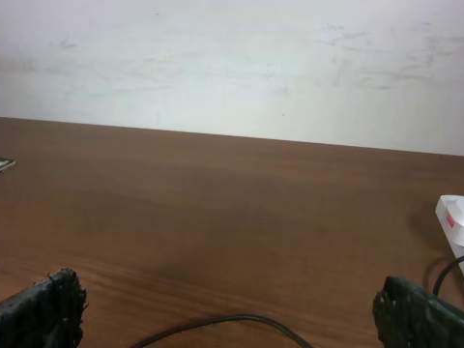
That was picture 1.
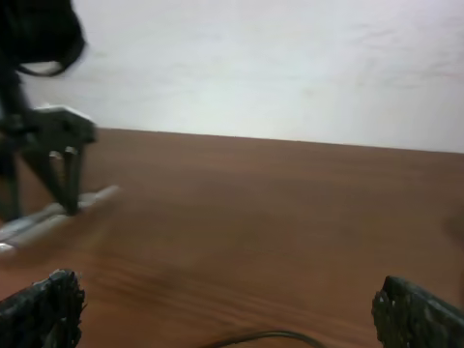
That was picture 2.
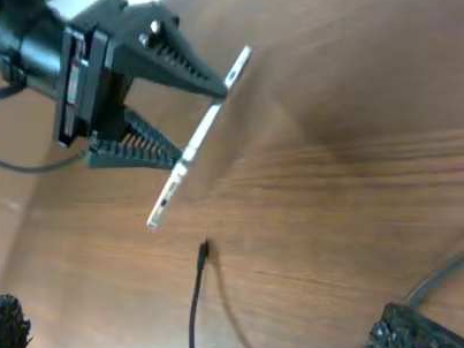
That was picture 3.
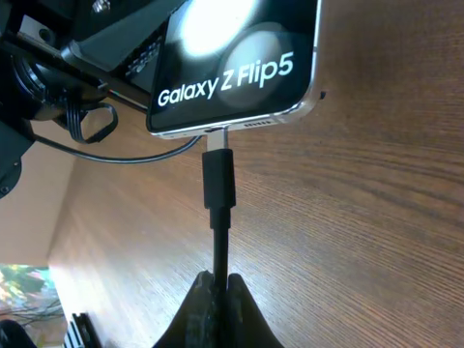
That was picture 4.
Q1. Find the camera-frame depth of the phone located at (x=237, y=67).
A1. The depth is 9.9 cm.

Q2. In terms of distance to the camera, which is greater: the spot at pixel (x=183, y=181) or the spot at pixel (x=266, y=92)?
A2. It would be the spot at pixel (x=183, y=181).

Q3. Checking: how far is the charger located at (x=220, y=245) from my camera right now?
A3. About 9.9 cm from the camera.

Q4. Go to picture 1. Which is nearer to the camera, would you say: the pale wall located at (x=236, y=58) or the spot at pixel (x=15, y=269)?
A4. The spot at pixel (x=15, y=269) is nearer.

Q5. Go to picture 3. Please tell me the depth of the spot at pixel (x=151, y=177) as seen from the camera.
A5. Looks like 47.8 cm.

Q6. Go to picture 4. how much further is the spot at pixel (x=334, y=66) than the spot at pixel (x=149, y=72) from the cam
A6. 10.2 cm, approximately.

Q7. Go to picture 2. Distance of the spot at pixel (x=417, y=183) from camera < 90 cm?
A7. yes

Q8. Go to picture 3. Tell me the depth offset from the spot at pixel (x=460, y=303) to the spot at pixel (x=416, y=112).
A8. Depth difference is 5.7 cm.

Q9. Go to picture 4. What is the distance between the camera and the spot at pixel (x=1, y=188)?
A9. I'd say 20.5 cm.

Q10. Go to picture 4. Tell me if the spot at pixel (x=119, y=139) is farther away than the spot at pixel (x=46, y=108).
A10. yes

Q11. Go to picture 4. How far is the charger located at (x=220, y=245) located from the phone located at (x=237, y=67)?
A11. About 5.6 cm, straight-line.

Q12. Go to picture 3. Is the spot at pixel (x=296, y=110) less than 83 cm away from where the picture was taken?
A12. yes

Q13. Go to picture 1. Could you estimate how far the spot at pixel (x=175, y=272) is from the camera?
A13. Looks like 32.6 cm.

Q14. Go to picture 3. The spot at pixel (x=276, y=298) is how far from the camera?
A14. Somewhere near 27.8 cm.

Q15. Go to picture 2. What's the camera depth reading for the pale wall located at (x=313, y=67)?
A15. 55.1 cm.

